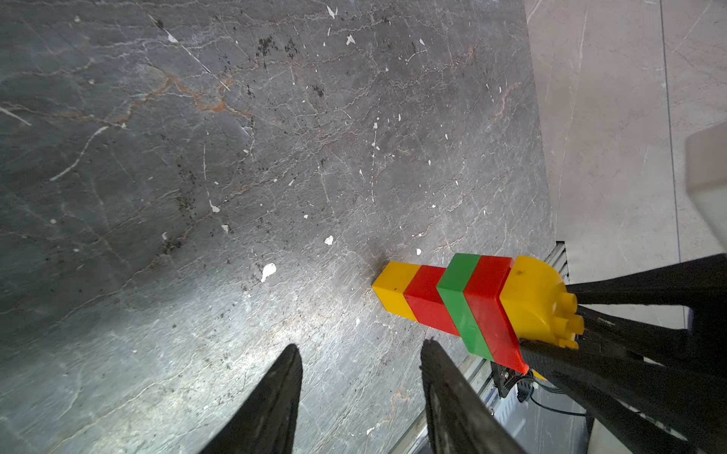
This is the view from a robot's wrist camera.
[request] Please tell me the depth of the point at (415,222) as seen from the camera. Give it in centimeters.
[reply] 27.3 centimeters.
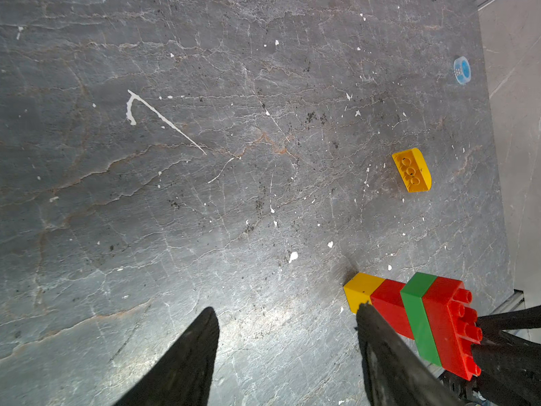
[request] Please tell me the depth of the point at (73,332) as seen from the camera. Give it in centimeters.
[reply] 16.0 centimeters.
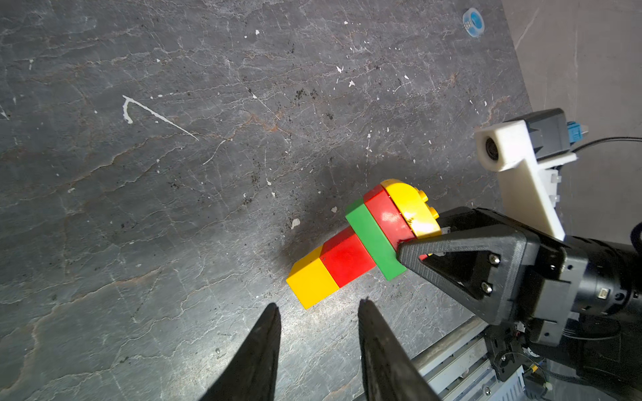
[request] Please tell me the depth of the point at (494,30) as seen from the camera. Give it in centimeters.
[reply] 50.9 centimeters.
